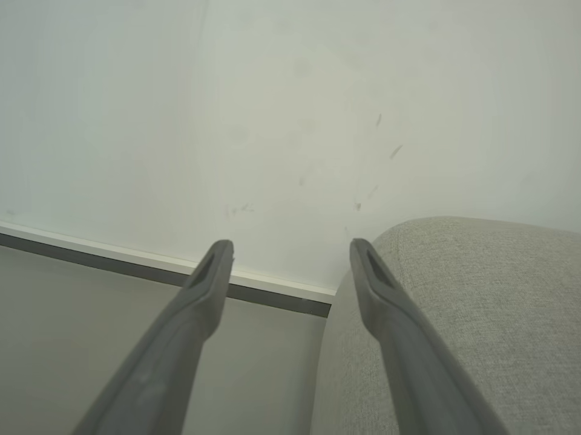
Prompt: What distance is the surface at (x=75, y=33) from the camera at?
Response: 39.8 centimetres

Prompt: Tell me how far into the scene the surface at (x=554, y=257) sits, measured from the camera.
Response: 20.1 centimetres

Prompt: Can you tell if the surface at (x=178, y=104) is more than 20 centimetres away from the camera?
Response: yes

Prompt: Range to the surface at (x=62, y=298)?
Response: 53.2 centimetres

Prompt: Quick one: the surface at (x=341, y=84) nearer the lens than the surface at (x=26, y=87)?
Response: yes

